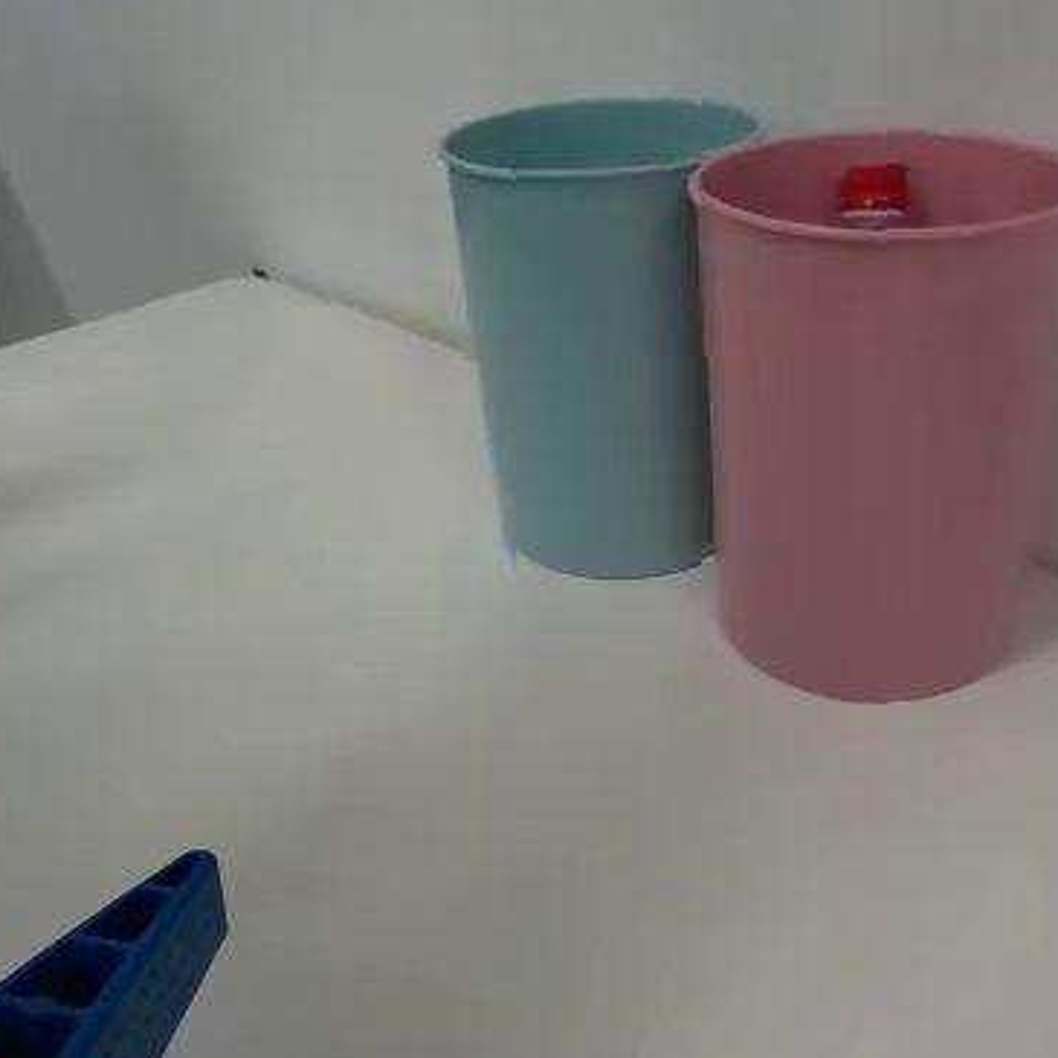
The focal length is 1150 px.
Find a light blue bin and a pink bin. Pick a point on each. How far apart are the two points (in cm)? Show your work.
Light blue bin: pixel (595, 343), depth ≈ 55.1 cm
Pink bin: pixel (882, 430), depth ≈ 45.4 cm
Difference across the image ≈ 12.9 cm
Depth difference = 55.1 - 45.4 = 9.7 cm
Total distance = √(difference across the image² + depth difference²) = √(12.9² + 9.7²) = 16.1 cm
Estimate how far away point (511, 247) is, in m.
0.539
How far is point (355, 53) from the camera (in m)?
0.847
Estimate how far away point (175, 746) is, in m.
0.530
